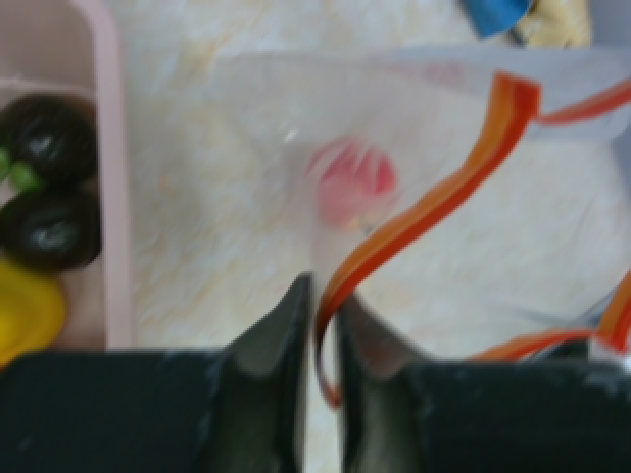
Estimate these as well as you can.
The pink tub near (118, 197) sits 11.5 centimeters from the gripper's fingertips.
